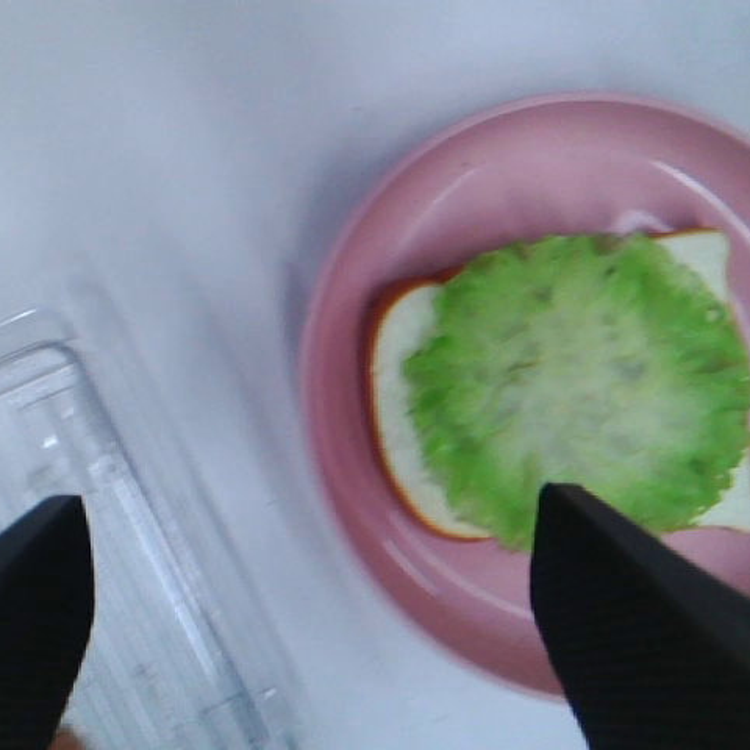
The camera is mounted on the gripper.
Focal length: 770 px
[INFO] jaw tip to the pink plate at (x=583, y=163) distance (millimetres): 212
